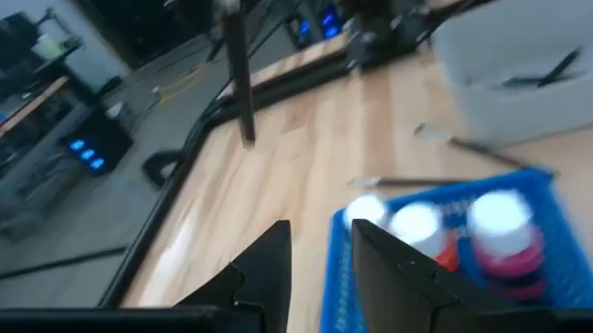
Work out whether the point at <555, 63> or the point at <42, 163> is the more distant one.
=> It's the point at <42, 163>.
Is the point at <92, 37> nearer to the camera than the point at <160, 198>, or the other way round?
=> The point at <160, 198> sits closer.
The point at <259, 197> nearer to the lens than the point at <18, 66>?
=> Yes
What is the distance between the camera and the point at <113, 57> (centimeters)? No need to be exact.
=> About 484 cm from the camera.
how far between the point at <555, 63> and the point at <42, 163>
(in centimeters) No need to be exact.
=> They're about 396 cm apart.
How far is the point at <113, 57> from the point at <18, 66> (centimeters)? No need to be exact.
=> About 151 cm.
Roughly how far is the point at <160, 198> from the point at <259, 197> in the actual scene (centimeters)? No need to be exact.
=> approx 20 cm
